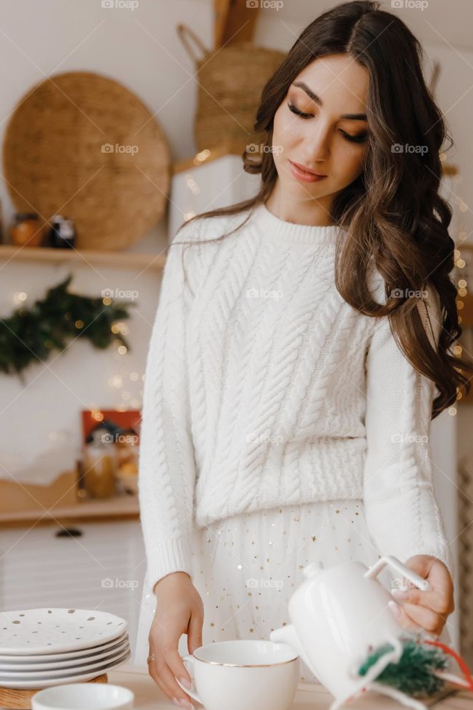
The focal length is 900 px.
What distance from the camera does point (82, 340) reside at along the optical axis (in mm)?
3279

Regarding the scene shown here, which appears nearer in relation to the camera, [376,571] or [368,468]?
[376,571]

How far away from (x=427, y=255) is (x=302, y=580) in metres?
0.54

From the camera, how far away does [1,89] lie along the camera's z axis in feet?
10.5

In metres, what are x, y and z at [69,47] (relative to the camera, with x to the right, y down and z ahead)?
(-0.60, -1.11, 3.30)

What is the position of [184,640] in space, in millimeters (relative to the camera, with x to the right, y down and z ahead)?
(-80, 440, 1364)

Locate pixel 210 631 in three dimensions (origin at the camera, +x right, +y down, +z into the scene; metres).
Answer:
(-0.04, 0.43, 1.38)

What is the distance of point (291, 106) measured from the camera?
1.34 metres

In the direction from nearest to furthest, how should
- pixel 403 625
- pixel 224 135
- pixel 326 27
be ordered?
1. pixel 403 625
2. pixel 326 27
3. pixel 224 135

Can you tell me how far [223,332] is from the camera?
1399 mm

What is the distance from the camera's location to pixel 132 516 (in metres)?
3.00

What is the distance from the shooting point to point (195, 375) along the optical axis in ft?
4.55

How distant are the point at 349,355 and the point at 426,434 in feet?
0.55

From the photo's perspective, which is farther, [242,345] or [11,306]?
[11,306]

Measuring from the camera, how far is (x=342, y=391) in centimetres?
140

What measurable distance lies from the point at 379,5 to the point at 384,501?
80 centimetres

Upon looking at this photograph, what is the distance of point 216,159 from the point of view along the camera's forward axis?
3.13 meters

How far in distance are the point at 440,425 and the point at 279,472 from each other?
196 cm

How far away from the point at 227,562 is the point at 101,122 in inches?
90.1

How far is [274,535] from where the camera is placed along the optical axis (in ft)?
4.51

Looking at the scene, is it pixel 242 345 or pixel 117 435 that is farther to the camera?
pixel 117 435

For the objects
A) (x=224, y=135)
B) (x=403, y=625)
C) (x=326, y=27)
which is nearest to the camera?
(x=403, y=625)

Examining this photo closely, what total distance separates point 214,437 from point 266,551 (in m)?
0.19
